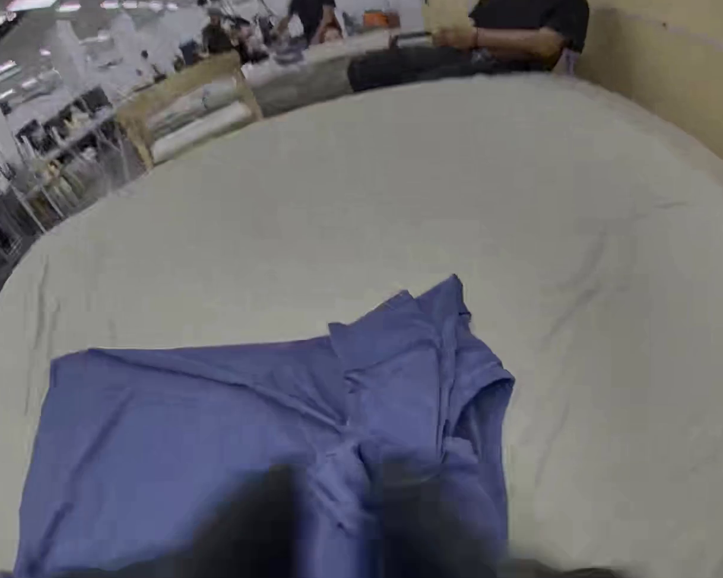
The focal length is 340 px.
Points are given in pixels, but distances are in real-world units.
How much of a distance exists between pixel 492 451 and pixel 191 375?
29.5cm

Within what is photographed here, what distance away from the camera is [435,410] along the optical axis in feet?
0.587

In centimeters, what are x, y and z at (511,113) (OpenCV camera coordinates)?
(32.1, -37.8, 61.7)

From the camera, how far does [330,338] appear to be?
0.305 metres

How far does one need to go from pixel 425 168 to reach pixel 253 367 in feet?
1.254

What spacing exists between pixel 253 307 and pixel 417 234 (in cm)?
20.8

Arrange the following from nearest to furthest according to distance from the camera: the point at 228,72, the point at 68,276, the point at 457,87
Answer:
1. the point at 68,276
2. the point at 457,87
3. the point at 228,72

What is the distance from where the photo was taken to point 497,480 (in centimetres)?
19.6

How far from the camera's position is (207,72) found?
0.972 metres

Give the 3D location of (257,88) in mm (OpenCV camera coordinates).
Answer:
(-554, -1109, 1590)

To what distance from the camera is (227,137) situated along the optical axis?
33.56 inches

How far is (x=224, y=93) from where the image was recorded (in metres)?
1.574

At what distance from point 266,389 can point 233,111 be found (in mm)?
1454

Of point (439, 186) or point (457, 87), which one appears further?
point (457, 87)

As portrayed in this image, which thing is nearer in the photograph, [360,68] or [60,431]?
[60,431]

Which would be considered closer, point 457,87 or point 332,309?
point 332,309

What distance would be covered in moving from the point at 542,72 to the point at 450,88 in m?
0.411

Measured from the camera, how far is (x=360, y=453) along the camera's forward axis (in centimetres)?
16.9

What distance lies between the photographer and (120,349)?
14.25 inches

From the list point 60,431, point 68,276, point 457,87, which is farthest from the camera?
point 457,87

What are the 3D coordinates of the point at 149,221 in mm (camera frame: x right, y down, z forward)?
(-434, -146, 599)

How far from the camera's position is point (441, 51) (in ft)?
3.347

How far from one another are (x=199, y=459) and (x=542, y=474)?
28.3cm
